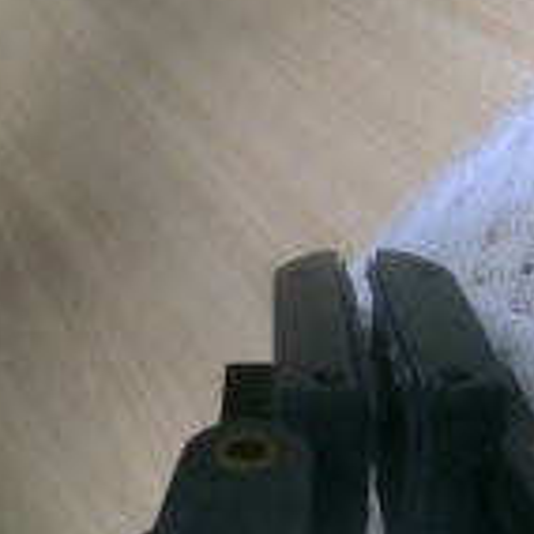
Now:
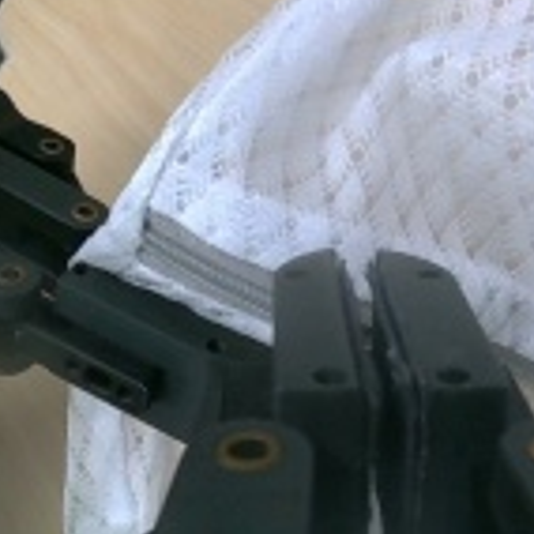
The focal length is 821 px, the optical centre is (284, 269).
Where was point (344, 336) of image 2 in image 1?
on the gripper
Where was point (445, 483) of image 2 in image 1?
on the gripper
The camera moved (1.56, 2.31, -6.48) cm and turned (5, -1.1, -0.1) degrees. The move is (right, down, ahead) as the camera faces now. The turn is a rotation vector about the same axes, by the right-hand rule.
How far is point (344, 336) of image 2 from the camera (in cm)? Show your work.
Same point in image 1: it moves with the camera, so can't triangulate
Depth ≈ 8.2 cm
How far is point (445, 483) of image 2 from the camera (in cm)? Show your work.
Same point in image 1: it moves with the camera, so can't triangulate
Depth ≈ 7.4 cm
